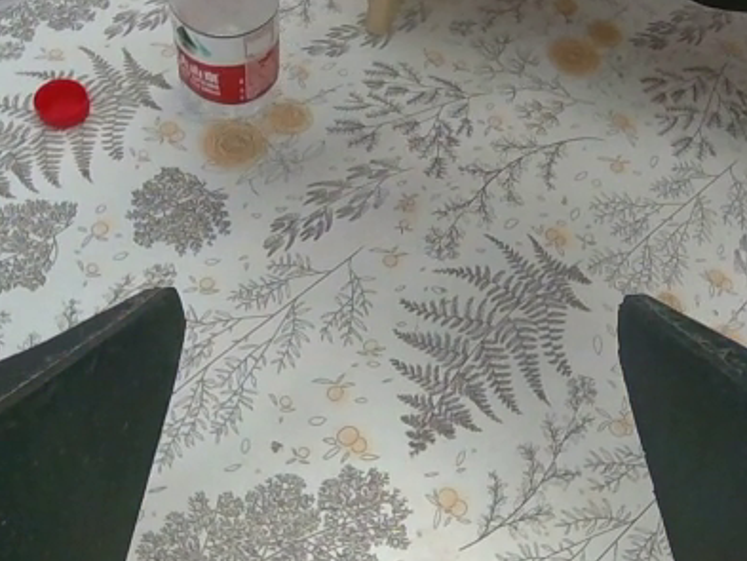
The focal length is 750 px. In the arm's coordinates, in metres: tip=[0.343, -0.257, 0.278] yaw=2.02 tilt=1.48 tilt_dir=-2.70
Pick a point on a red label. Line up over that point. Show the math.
Red label: pixel (227, 84)
Where the gripper would land: (318, 556)
Offset right in the image ≈ -0.076 m
Offset up in the image ≈ 0.248 m
Image right, in the arm's axes = (cos(yaw), sin(yaw)) = (cos(2.02), sin(2.02)) = (-0.434, 0.901)
Image up, in the arm's axes = (-sin(yaw), cos(yaw)) = (-0.901, -0.434)
Move = offset right × image right + offset up × image up = -0.076 × (-0.434, 0.901) + 0.248 × (-0.901, -0.434) = (-0.190, -0.176) m
Target = tip + move = (0.343, -0.257) + (-0.190, -0.176) = (0.153, -0.433) m
Distance to move = √((-0.190)² + (-0.176)²) = 0.259 m
Lined up before moving (within 0.02 m)? 0.259 ≥ 0.02, so no
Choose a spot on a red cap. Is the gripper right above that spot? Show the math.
Red cap: pixel (63, 103)
Where the gripper would land: (318, 556)
Offset right in the image ≈ -0.178 m
Offset up in the image ≈ 0.251 m
Image right, in the arm's axes = (cos(yaw), sin(yaw)) = (cos(2.02), sin(2.02)) = (-0.434, 0.901)
Image up, in the arm's axes = (-sin(yaw), cos(yaw)) = (-0.901, -0.434)
Move = offset right × image right + offset up × image up = -0.178 × (-0.434, 0.901) + 0.251 × (-0.901, -0.434) = (-0.149, -0.269) m
Target = tip + move = (0.343, -0.257) + (-0.149, -0.269) = (0.194, -0.526) m
Distance to move = √((-0.149)² + (-0.269)²) = 0.308 m
Lined up (within 0.02 m)? 0.308 ≥ 0.02, so no
